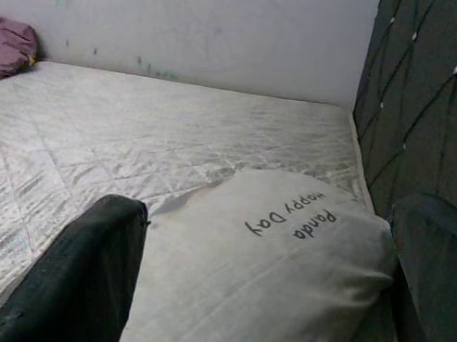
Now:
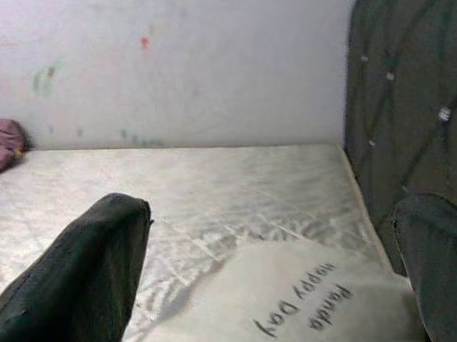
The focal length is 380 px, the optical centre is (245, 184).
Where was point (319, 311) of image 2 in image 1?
[304, 225]
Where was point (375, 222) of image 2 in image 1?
[369, 179]
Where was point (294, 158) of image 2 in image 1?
[302, 112]
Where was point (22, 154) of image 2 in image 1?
[35, 62]
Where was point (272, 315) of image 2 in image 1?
[261, 220]
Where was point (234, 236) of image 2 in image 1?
[233, 170]
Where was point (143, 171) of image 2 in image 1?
[153, 98]
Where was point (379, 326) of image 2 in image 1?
[355, 250]
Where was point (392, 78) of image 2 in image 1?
[415, 37]
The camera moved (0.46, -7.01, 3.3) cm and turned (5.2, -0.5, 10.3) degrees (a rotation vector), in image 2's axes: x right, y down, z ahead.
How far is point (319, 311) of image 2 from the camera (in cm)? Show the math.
In image 1: (304, 225)
Lens distortion: small
With the camera's turn undone = (304, 225) rotated by (-5.2, 0.5, -10.3) degrees = (318, 248)
Parallax in y = 248 - 311 = -63 px
Pixels from centre = 248 - 184 = 64 px
Depth = (focal length · move down - pixels from centre · move ahead) / parallax = (380 · (-7.01) - 64 · 3.3) / (-63) = (-2663.8 - 211.2) / (-63) = -2875 / (-63) = 45.6 cm
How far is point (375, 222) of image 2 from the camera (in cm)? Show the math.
In image 1: (369, 179)
Lens distortion: small
With the camera's turn undone = (369, 179) rotated by (-5.2, 0.5, -10.3) degrees = (373, 191)
Parallax in y = 191 - 222 = -31 px
Pixels from centre = 191 - 184 = 7 px
Depth = (focal length · move down - pixels from centre · move ahead) / parallax = (380 · (-7.01) - 7 · 3.3) / (-31) = (-2663.8 - 23.1) / (-31) = -2686.9 / (-31) = 86.7 cm
